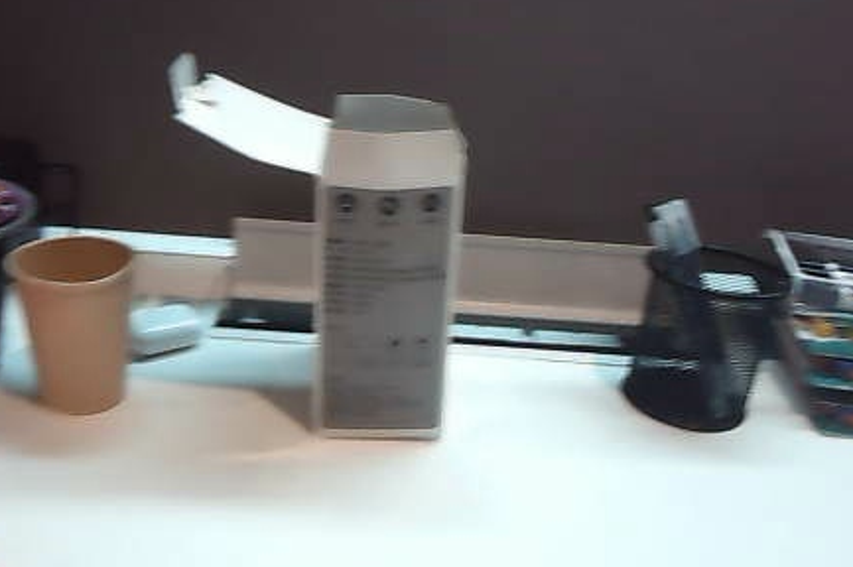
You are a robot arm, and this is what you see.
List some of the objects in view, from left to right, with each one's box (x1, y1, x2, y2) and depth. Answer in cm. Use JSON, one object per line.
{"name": "brown paper cup", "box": [6, 236, 134, 415], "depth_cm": 51.3}
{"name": "white plastic object", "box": [130, 303, 205, 358], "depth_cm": 63.0}
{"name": "gray cardboard box", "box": [169, 55, 467, 437], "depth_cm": 47.4}
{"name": "black mesh pen holder", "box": [623, 248, 790, 431], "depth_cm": 57.5}

